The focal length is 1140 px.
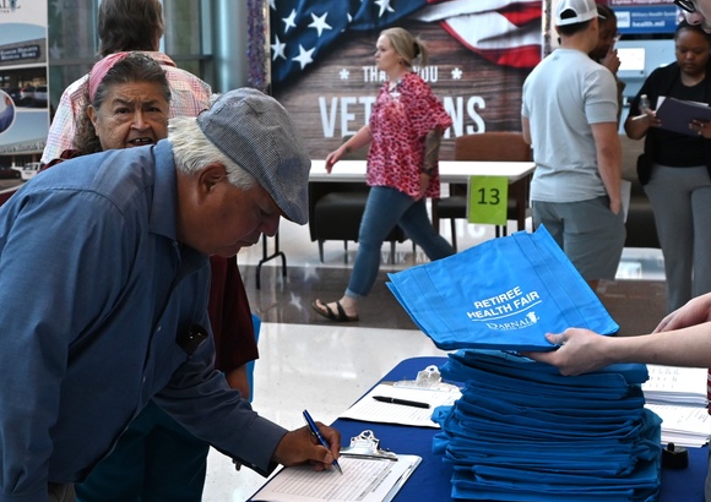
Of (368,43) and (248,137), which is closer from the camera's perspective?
(248,137)

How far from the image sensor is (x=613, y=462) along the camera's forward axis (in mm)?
1628

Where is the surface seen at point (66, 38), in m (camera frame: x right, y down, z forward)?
(-2.77, -2.04, 11.35)

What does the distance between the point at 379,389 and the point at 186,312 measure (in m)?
0.66

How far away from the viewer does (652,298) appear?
6.38 metres

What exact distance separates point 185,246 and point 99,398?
228 mm

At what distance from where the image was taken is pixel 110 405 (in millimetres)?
1530

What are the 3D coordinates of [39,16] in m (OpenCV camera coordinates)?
(-1.95, -1.45, 7.33)

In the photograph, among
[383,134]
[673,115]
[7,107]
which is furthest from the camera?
[7,107]

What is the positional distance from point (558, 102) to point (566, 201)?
1.38 feet

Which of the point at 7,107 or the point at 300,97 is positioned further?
the point at 300,97

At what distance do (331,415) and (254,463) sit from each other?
8.43 ft

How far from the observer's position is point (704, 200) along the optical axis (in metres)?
4.74

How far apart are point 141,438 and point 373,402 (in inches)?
17.3

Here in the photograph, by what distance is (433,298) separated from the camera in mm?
1743

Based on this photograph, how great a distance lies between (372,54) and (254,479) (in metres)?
9.03

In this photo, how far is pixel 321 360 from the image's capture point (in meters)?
5.26

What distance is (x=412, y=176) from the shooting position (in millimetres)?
5973

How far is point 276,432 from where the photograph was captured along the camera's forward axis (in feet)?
5.97

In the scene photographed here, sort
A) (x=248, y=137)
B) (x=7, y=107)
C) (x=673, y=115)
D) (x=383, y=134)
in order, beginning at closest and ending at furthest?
(x=248, y=137) < (x=673, y=115) < (x=383, y=134) < (x=7, y=107)

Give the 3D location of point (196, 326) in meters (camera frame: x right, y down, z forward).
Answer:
(-0.24, 0.11, 1.73)

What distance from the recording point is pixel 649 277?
7116 millimetres

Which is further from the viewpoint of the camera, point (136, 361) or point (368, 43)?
point (368, 43)
